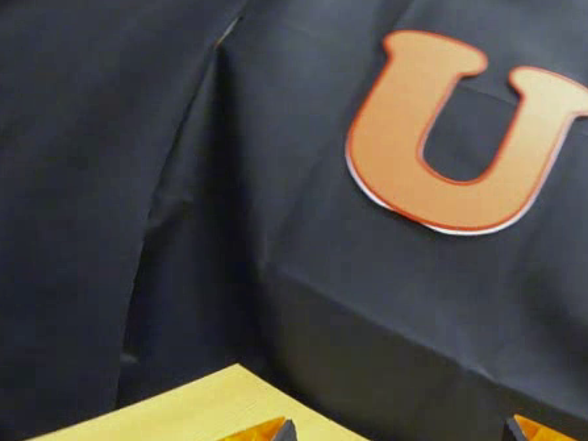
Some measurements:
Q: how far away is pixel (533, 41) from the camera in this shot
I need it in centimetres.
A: 45.1 centimetres
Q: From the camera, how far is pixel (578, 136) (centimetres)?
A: 41.1 centimetres
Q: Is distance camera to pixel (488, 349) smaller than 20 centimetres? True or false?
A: false
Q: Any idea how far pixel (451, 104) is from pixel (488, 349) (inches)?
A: 13.8 inches
